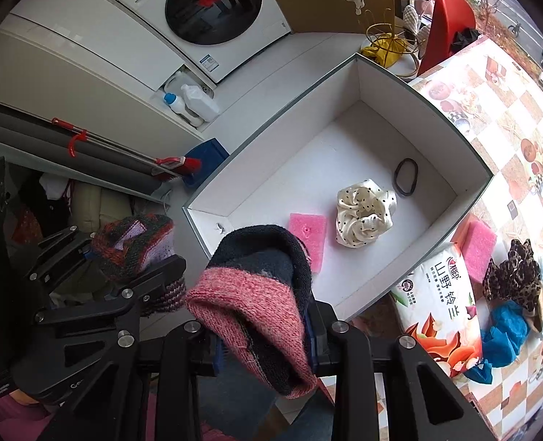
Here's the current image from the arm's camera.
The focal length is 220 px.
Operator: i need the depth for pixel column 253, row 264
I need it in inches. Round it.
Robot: 3 inches
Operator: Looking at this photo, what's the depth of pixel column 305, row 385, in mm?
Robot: 73 millimeters
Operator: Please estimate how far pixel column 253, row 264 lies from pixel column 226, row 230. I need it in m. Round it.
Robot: 0.23 meters
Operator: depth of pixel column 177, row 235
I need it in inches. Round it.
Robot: 43 inches
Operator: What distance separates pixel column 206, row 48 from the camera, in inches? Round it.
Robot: 35 inches
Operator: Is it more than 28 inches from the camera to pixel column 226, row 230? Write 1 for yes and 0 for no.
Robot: 0
